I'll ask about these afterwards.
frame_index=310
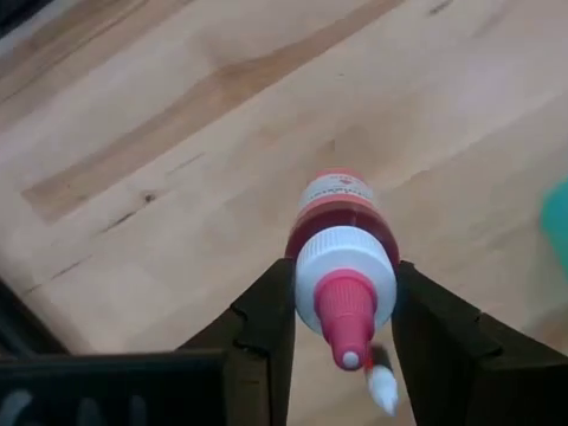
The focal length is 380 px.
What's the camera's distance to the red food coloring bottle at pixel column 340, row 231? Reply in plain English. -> Estimated at 0.095m.
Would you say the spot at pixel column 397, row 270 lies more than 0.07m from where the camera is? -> yes
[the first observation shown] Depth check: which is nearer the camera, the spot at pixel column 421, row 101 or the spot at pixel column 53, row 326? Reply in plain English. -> That would be the spot at pixel column 421, row 101.
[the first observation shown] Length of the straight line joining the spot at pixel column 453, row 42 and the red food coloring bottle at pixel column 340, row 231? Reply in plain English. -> It comes to 0.166m.
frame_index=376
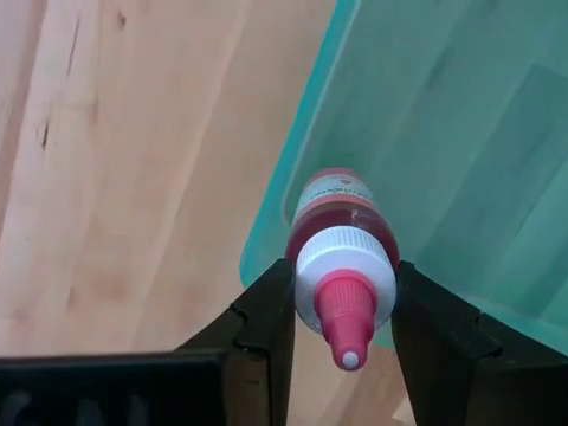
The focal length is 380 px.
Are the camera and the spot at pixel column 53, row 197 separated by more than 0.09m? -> yes
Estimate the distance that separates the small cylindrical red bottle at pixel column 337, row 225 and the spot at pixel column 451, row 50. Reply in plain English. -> That's roughly 0.128m.
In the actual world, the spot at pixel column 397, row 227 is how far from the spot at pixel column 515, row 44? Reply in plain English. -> Estimated: 0.106m.
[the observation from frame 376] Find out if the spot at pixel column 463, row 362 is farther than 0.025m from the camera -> yes
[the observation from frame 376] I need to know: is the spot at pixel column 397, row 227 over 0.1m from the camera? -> yes
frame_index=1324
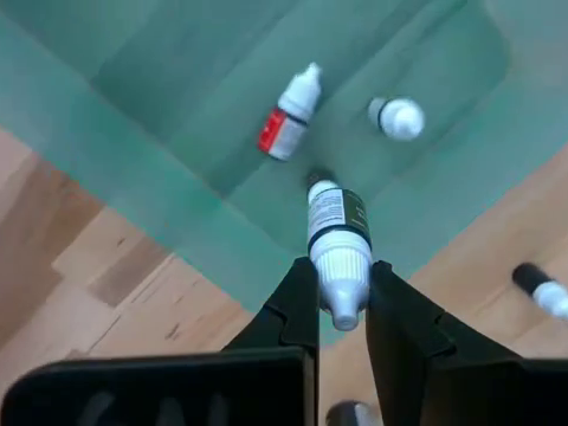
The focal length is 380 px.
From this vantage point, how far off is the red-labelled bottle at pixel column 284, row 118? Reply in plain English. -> Approximately 0.182m.
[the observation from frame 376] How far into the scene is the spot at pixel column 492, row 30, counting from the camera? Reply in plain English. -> Approximately 0.171m.
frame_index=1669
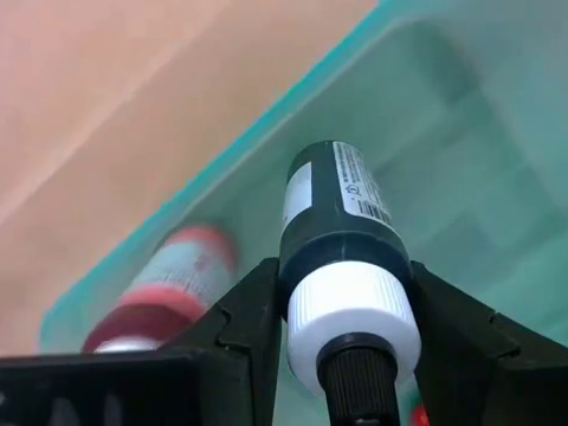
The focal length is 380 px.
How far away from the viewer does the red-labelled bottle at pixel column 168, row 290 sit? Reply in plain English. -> Maybe 0.123m.
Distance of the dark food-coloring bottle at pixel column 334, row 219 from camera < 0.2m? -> yes
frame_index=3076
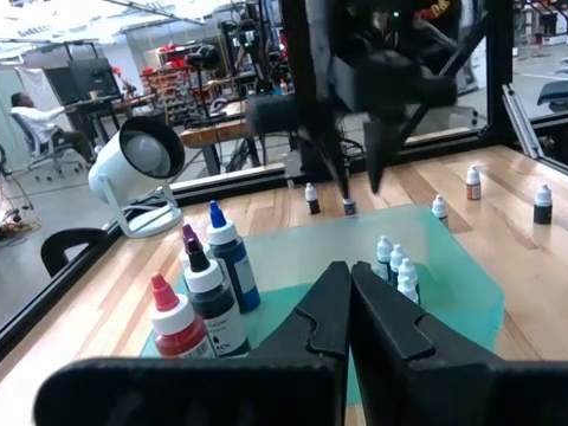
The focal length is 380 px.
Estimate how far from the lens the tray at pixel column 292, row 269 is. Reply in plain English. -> About 0.438m from the camera.
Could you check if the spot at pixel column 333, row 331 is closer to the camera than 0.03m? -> no
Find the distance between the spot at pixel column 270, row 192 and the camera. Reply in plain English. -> Depth: 0.786m.
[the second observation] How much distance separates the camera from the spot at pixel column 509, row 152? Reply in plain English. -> That's 0.188m.
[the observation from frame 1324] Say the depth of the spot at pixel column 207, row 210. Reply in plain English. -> It's about 0.222m away.
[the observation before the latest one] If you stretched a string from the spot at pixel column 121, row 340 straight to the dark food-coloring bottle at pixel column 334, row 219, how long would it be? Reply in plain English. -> About 0.064m, straight-line.
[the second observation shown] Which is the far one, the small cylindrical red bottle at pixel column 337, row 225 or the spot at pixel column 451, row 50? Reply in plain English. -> The spot at pixel column 451, row 50, I'd say.
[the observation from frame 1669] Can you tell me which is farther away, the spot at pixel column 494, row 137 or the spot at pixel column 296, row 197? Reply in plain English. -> My answer is the spot at pixel column 494, row 137.
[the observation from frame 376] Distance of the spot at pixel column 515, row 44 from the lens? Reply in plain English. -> I'd estimate 0.172m.
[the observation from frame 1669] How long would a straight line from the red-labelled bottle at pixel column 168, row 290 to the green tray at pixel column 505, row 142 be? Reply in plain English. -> I get 0.154m.
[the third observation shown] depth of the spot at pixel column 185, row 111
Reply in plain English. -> Its depth is about 0.201m.
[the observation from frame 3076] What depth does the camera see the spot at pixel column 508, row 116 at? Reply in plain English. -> I'd estimate 0.715m.
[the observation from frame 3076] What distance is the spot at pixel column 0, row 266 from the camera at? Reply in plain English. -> Close to 2.901m.
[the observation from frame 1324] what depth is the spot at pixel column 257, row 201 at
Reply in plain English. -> That's 0.220m.
